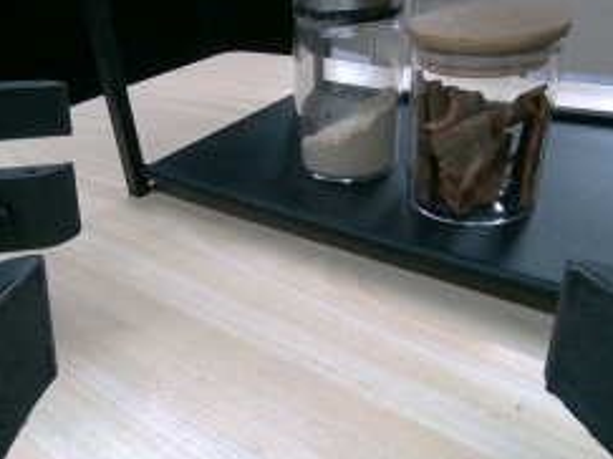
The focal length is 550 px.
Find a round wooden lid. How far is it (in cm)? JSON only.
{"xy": [485, 31], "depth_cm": 22.5}
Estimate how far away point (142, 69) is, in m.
1.344
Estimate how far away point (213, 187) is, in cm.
31.0
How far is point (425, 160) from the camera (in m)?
0.263
